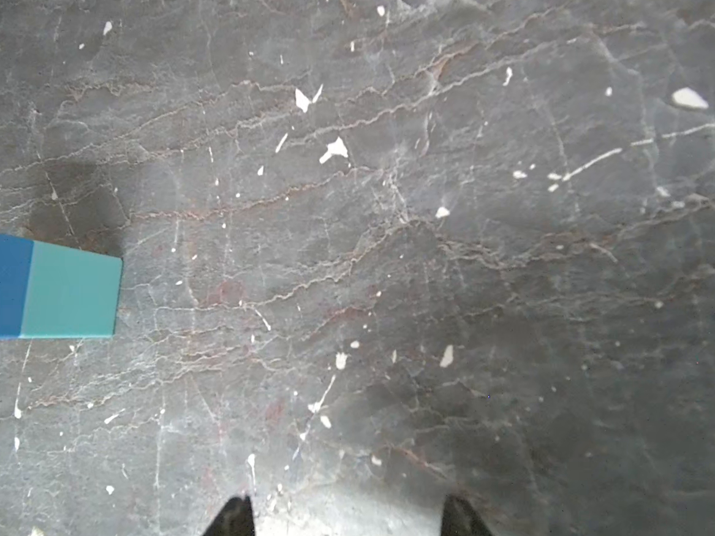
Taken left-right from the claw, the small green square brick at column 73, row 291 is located 10.6 cm to the left.
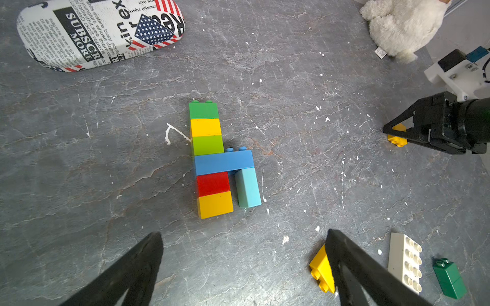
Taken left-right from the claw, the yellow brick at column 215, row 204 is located 2.9 cm to the left.
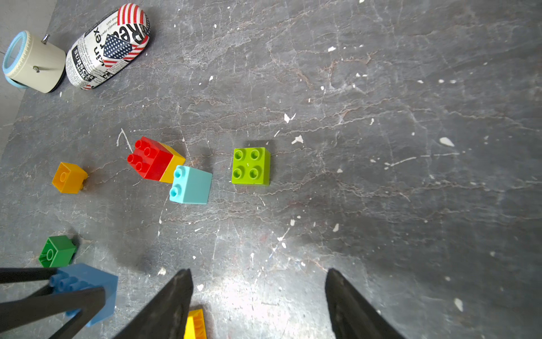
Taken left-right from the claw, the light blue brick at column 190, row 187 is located 6.8 cm to the left.
